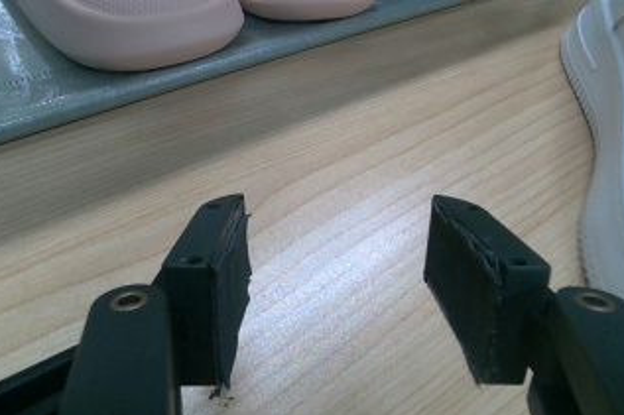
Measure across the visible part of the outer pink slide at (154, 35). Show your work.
Real size ≈ 7.7 cm
Edge pixels: (46, 35), (235, 35)
Size in the image = 235 - 46 = 189 px
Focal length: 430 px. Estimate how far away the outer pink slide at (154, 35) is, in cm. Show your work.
Distance from the camera = focal length · real size / size in the image = 430 · 7.7 / 189 = 17.5 cm
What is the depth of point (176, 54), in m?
0.18
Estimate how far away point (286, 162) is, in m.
0.18
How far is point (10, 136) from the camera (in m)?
0.16
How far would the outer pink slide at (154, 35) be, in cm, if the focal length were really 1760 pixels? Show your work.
Distance from the camera = focal length · real size / size in the image = 1760 · 7.7 / 189 = 71.7 cm
